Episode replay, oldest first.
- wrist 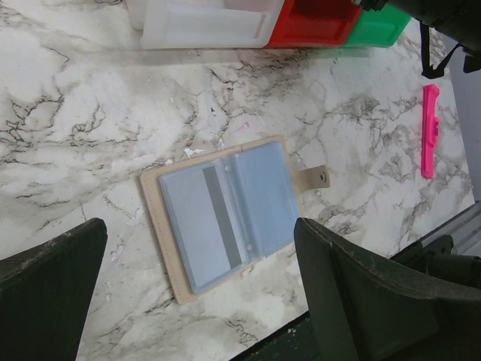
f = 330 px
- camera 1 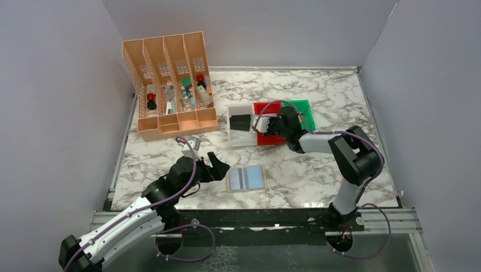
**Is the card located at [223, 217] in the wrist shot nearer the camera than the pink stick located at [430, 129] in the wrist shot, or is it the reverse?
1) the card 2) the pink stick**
1

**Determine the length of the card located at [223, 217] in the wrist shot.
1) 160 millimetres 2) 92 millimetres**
2

